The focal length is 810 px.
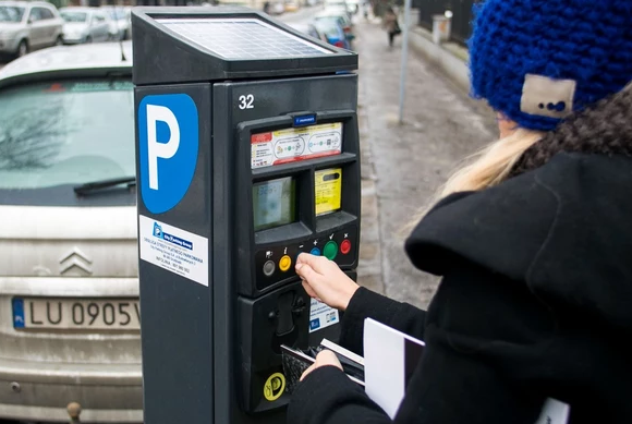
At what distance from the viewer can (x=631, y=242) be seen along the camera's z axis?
1062 mm

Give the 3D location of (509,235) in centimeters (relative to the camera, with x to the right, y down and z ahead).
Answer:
(24, 3, 105)

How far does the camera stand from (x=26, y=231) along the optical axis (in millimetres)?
3078

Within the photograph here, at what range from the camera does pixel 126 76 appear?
12.0ft

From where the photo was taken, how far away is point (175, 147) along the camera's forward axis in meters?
1.85

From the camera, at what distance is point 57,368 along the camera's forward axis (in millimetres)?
3081

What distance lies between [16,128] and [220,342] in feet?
7.31

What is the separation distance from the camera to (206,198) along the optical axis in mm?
1806

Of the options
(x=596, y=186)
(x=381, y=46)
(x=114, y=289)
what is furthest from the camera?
(x=381, y=46)

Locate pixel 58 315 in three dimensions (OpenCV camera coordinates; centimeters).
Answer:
(-100, 40, 307)

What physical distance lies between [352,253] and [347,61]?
0.49m

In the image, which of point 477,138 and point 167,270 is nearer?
point 167,270

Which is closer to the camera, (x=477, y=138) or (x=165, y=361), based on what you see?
(x=165, y=361)

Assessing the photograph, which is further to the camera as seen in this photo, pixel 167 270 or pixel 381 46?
pixel 381 46

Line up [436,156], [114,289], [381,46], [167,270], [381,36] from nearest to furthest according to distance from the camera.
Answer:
[167,270] < [114,289] < [436,156] < [381,46] < [381,36]

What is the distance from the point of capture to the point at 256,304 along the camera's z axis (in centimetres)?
184

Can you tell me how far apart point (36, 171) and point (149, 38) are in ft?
5.74

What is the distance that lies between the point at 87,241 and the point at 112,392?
23.7 inches

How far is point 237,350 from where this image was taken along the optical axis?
1882 millimetres

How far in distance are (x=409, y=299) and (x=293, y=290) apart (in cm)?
344

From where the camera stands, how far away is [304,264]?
1.74 meters

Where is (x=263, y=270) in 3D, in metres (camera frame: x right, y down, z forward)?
(-0.12, 0.13, 1.84)

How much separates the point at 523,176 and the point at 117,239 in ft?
7.27
